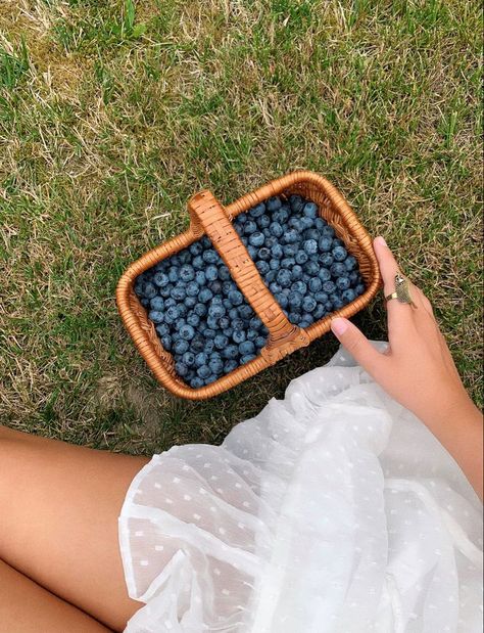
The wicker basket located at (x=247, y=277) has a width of 23.6 cm.
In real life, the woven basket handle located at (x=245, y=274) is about 15.9 cm long.
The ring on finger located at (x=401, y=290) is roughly 2.3 cm across.
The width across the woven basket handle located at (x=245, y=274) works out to 2.1 cm.
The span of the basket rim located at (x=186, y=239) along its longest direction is 23.9 cm.
